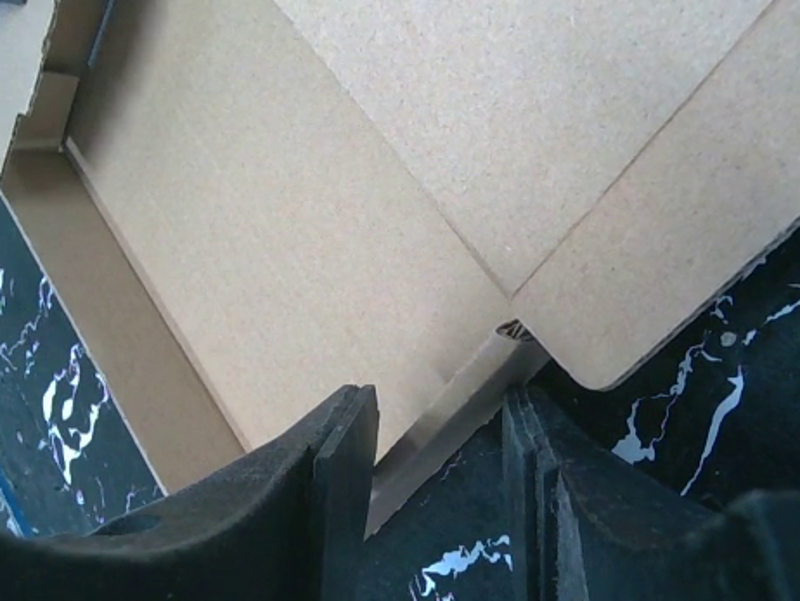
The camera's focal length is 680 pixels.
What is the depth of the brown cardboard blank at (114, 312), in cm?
22.1
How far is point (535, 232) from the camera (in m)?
0.110
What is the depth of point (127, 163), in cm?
24.0
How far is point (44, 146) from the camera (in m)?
0.253
